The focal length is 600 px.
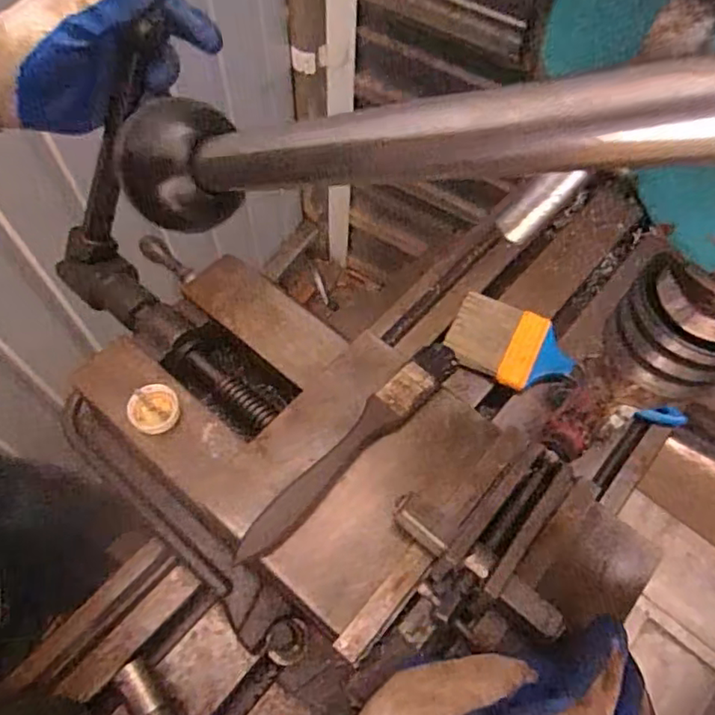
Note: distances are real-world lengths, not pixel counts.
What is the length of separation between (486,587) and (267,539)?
117mm

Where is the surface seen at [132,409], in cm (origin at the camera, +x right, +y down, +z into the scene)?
(-14.9, 3.4, 39.5)

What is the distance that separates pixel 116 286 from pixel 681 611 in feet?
1.978

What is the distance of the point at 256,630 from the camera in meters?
0.391

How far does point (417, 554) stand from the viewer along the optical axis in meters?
0.323

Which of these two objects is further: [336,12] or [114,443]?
[336,12]

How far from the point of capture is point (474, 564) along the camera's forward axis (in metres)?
0.302

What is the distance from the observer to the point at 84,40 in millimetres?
360

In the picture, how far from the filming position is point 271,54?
45.21 inches

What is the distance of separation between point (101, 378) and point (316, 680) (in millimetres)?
246

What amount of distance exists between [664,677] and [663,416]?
265 mm

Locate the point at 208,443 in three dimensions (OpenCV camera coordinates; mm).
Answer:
(-99, 57, 398)

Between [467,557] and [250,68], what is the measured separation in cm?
113.2

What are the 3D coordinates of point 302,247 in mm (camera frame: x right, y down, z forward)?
(-147, -296, 1603)

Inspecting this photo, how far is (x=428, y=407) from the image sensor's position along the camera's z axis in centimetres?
36.9

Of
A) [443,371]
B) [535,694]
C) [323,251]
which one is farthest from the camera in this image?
[323,251]

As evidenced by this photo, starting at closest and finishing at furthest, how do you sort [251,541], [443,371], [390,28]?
1. [251,541]
2. [443,371]
3. [390,28]

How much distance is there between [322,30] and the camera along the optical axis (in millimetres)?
1095

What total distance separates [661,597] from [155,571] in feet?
1.577

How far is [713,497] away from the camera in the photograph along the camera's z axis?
146.8cm

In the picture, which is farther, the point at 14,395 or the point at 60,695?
the point at 14,395

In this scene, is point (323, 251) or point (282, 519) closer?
point (282, 519)

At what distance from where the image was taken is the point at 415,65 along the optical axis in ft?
3.511
